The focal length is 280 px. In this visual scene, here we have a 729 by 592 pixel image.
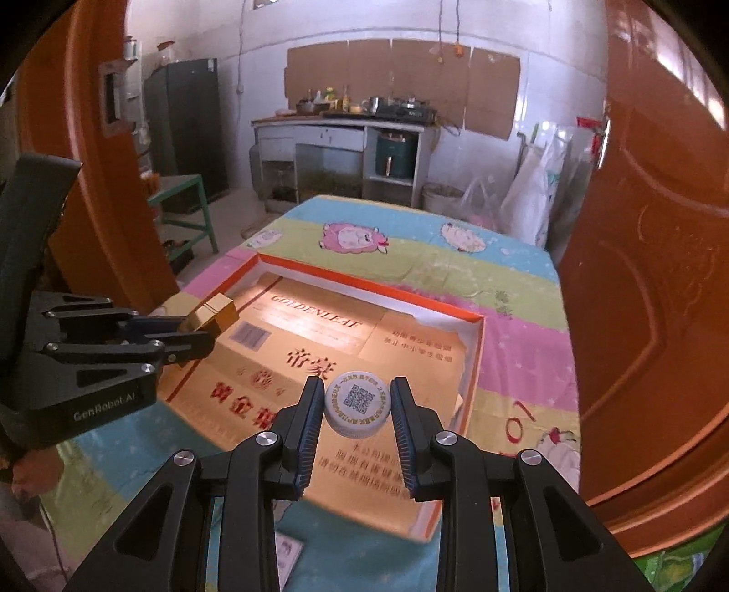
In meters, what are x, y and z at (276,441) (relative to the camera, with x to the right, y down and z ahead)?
(-0.024, 0.038, 0.073)

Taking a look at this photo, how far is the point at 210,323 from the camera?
170 mm

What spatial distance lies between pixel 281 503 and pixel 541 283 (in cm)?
46.5

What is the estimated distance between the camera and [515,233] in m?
1.187

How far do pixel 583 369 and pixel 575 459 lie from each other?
20.71 inches

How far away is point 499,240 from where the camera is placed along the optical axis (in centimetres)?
48.9

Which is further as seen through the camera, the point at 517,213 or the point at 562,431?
the point at 517,213

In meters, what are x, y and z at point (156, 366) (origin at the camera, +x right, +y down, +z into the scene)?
(-0.100, 0.027, 0.110)

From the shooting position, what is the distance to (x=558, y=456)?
0.633 feet

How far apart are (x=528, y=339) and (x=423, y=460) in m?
0.302

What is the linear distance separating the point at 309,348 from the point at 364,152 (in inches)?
61.48

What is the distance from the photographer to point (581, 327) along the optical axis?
622 millimetres

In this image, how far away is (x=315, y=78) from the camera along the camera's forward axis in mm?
1632

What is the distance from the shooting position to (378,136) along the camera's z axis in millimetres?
1471

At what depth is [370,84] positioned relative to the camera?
1551mm

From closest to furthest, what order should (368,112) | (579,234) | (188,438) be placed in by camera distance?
1. (188,438)
2. (579,234)
3. (368,112)

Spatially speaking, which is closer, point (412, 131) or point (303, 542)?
point (303, 542)

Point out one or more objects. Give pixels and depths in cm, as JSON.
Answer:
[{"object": "small white round jar", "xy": [357, 403], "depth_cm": 11.2}, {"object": "gold box", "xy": [210, 311], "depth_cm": 17.1}]
